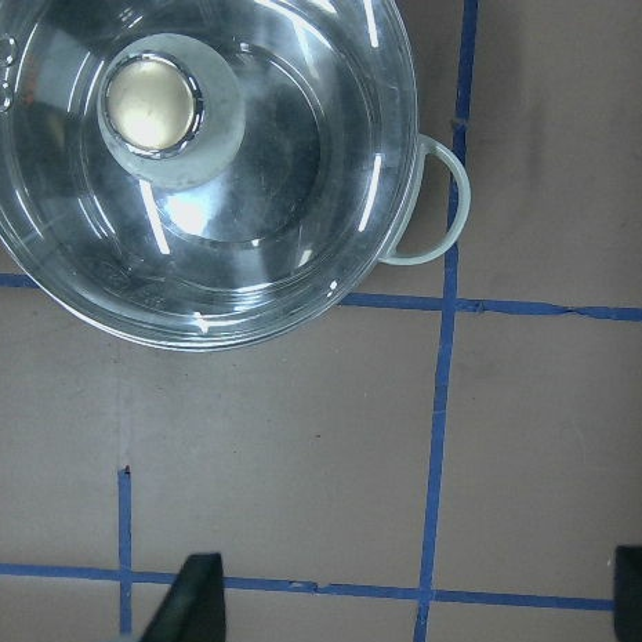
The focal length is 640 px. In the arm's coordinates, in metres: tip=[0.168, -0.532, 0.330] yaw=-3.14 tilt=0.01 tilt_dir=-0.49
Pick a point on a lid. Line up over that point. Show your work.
Lid: pixel (193, 166)
Spot straight below the gripper: (391, 366)
Gap right in the image ~ -0.091 m
Gap up in the image ~ 0.122 m
Image right, in the arm's axes = (cos(yaw), sin(yaw)) = (cos(-3.14), sin(-3.14)) = (-1.000, -0.002)
Image up, in the arm's axes = (-sin(yaw), cos(yaw)) = (0.002, -1.000)
Move = gap right * image right + gap up * image up = -0.091 * (-1.000, -0.002) + 0.122 * (0.002, -1.000) = (0.091, -0.122) m
Target = tip + move = (0.168, -0.532) + (0.091, -0.122) = (0.259, -0.654) m
Length of the move = sqrt(0.091**2 + (-0.122)**2) = 0.152 m
Lined up before moving (within 0.02 m)? 0.152 >= 0.02, so no
